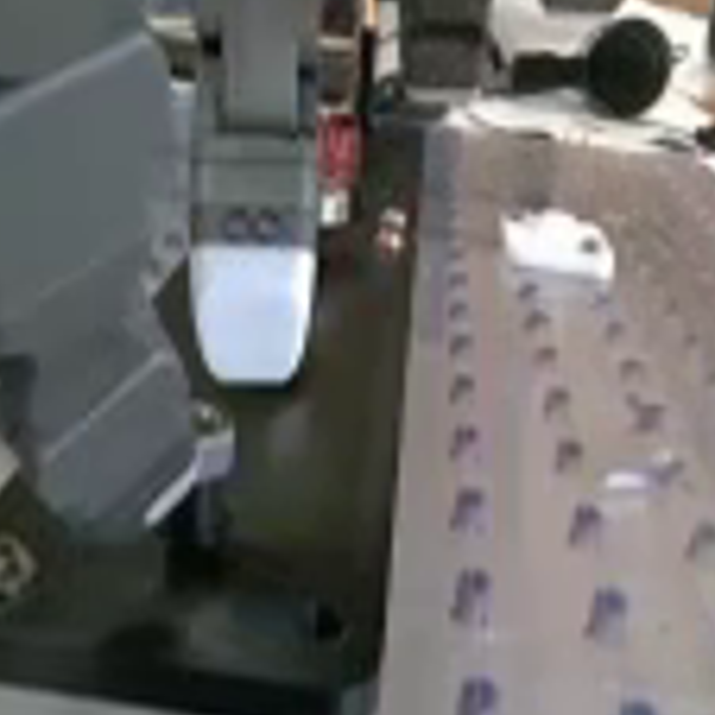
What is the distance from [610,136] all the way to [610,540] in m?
0.880

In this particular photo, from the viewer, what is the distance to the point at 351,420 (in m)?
0.188

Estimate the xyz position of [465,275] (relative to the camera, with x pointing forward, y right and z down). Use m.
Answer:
(0.301, 0.038, -0.022)

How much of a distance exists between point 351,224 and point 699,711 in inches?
7.77

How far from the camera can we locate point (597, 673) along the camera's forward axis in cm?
14.3

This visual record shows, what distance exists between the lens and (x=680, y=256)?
0.347 metres

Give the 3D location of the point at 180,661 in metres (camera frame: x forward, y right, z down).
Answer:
(0.126, -0.025, 0.032)

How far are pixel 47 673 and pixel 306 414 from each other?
7.4 cm

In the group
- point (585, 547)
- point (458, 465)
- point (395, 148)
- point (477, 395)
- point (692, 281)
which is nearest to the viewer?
point (585, 547)

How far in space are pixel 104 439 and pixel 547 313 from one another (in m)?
0.203

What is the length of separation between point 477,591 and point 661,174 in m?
0.373

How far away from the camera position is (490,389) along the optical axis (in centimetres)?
22.7

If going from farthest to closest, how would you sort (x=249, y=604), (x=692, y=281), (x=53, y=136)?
(x=692, y=281) → (x=249, y=604) → (x=53, y=136)

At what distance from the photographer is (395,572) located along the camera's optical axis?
161mm

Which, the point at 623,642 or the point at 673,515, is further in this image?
the point at 673,515

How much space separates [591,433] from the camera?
0.694ft

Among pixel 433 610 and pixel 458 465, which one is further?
pixel 458 465

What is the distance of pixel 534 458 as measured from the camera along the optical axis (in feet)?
0.654

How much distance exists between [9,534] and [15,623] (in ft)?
0.063

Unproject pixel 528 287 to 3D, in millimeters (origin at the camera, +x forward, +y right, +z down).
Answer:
(296, 59, -18)

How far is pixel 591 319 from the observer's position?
0.910 ft

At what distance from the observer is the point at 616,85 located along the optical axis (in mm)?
1078

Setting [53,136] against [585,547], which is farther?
[585,547]
